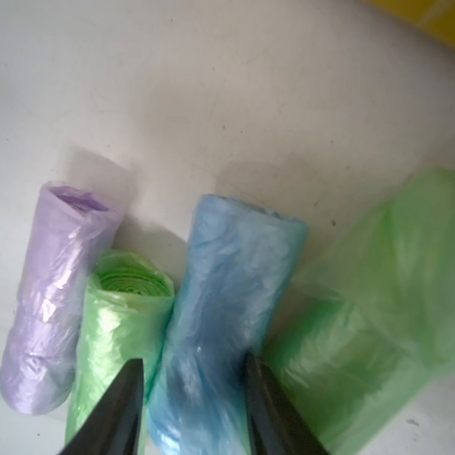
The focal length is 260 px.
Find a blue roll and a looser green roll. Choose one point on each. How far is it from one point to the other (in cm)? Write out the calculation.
Blue roll: pixel (246, 242), depth ~ 8.5 cm
Looser green roll: pixel (117, 315), depth ~ 10.0 cm
Offset in the image plane ~ 5.5 cm
Depth offset = 10.0 - 8.5 = 1.5 cm
Straight-line distance = sqrt(offset in the image plane**2 + depth offset**2) = sqrt(5.5**2 + 1.5**2) = 5.7 cm
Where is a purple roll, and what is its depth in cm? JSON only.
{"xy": [77, 223], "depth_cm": 10.3}
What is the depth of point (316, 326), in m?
0.09
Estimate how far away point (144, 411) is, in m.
0.11
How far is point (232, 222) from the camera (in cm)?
8.5
